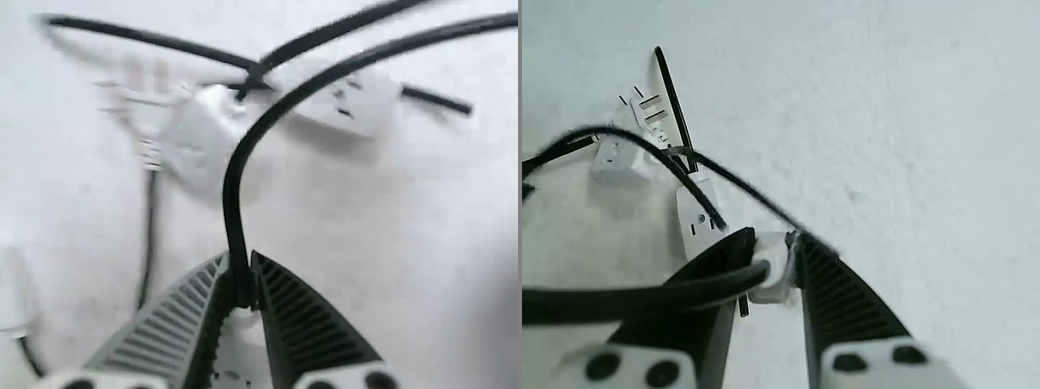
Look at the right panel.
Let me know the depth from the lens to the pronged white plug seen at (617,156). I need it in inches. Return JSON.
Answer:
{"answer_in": 9.4}
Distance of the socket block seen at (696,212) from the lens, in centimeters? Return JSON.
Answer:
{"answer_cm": 22.1}
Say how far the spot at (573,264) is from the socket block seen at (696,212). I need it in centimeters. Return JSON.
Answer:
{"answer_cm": 8.6}
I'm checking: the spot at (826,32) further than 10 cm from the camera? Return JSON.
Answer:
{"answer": true}
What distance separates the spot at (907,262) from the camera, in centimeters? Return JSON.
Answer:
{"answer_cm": 22.9}
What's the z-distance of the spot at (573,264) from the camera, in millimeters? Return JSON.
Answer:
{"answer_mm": 230}
